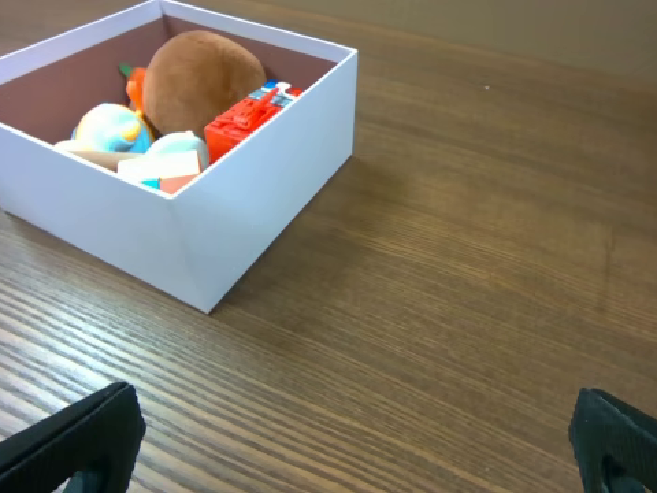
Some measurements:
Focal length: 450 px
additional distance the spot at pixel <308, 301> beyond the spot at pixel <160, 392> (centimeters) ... 4.1
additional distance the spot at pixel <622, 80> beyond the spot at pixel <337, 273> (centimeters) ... 20.2
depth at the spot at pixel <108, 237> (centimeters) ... 26.9
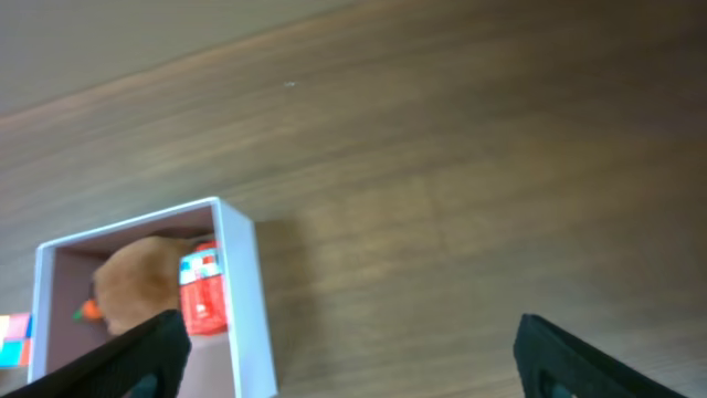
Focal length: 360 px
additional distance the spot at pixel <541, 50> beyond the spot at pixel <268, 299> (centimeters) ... 6.0
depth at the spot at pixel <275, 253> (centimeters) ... 41.2
